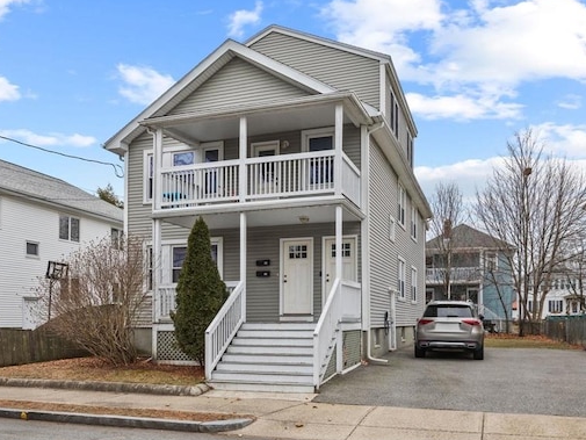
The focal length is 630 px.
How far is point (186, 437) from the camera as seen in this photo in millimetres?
8443

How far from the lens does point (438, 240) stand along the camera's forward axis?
44.6m

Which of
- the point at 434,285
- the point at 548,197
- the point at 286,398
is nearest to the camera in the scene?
the point at 286,398

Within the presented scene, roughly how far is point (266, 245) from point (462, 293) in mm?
33894

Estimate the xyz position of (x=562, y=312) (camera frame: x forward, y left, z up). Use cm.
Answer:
(7686, -3332, -1149)

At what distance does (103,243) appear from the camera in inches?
619

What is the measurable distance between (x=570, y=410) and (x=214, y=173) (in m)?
9.89

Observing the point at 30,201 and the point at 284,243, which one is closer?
the point at 284,243

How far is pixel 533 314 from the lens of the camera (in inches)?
1396

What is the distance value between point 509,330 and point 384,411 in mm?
31464

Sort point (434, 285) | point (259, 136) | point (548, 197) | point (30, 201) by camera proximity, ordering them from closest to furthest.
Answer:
point (259, 136)
point (30, 201)
point (548, 197)
point (434, 285)

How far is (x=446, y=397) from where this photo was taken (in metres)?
10.7

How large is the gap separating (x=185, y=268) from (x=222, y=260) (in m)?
4.05

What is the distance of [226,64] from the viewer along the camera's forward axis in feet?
56.5

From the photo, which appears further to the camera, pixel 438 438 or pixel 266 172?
pixel 266 172

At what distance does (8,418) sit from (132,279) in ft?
15.7

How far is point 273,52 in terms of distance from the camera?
19.4 meters

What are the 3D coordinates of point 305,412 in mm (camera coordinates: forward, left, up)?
(9736, -199, -2984)

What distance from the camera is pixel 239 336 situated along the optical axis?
44.5 ft

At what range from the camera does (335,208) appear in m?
14.3

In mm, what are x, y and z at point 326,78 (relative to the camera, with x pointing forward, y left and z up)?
(18496, -994, 4181)

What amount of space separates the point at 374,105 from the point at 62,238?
1781cm

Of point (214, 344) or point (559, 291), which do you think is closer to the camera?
point (214, 344)
